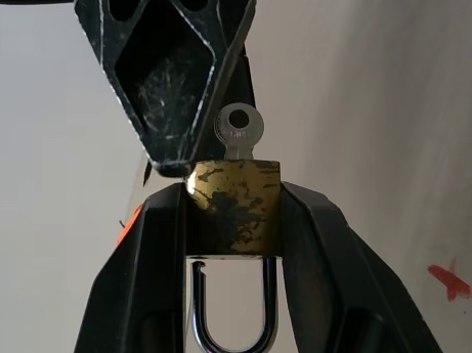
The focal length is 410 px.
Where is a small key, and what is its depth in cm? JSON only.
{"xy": [240, 123], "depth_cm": 9.8}
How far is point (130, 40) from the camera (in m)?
0.068
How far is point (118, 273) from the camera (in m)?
0.067
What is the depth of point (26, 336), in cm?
55.3
